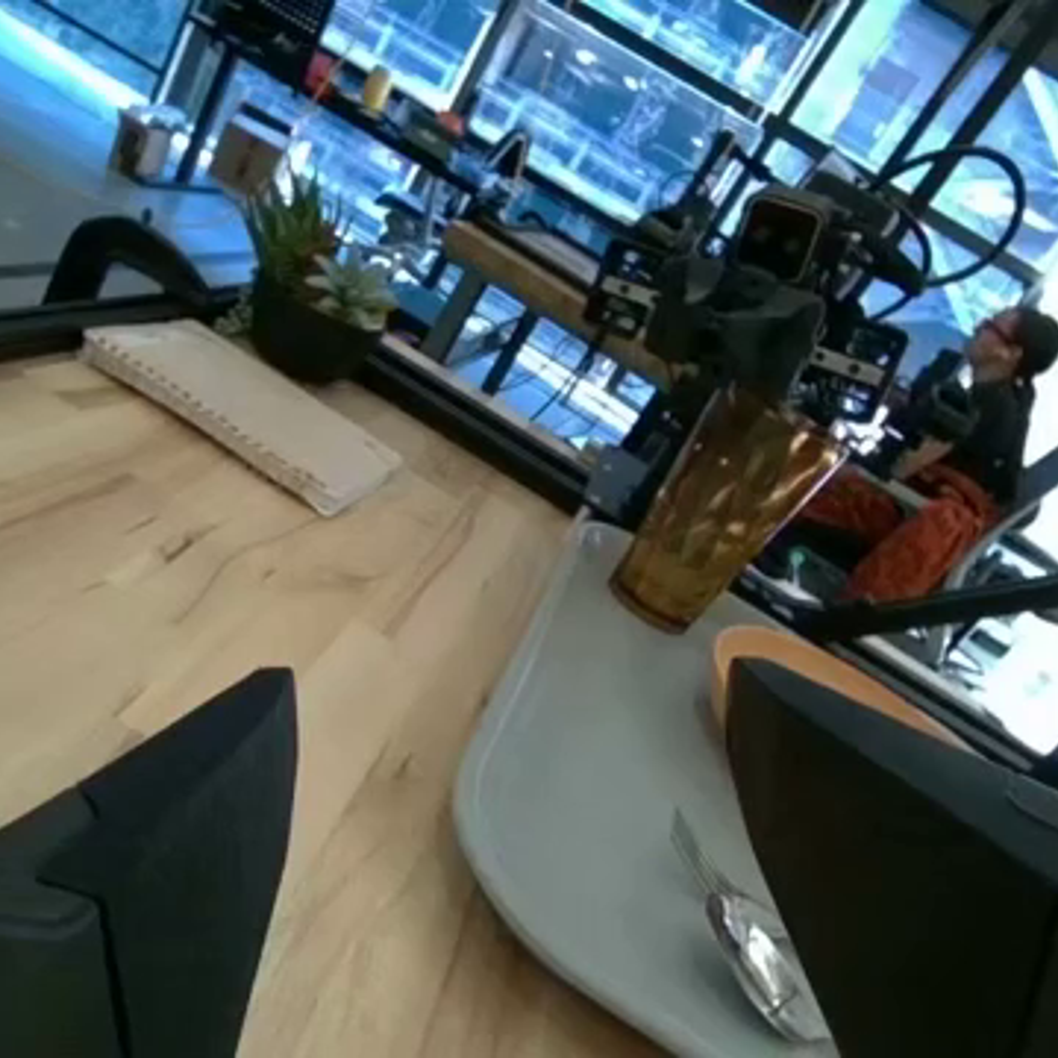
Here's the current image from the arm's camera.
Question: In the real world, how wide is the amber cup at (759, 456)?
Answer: 73 millimetres

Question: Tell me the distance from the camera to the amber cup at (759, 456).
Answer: 587 millimetres

